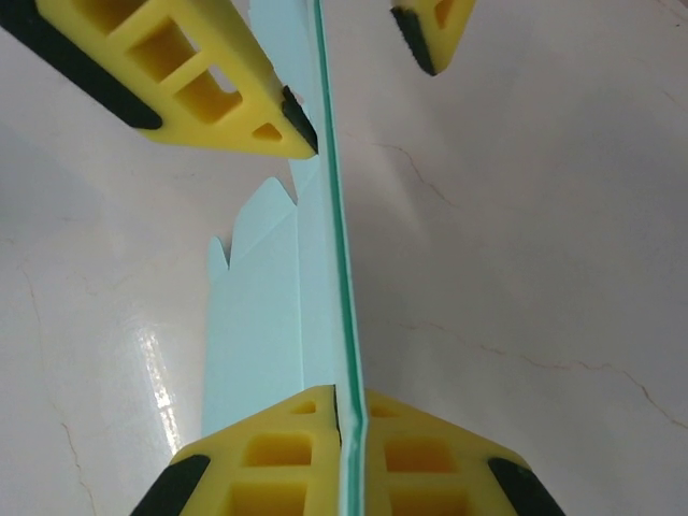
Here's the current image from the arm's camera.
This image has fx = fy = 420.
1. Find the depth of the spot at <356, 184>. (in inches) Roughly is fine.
14 in
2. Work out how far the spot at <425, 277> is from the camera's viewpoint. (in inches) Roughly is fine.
13 in
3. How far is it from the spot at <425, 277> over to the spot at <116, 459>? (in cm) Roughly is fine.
27 cm
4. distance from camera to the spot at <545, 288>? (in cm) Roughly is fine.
32 cm
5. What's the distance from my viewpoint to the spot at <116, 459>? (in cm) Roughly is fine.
32 cm
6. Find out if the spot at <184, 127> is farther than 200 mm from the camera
no
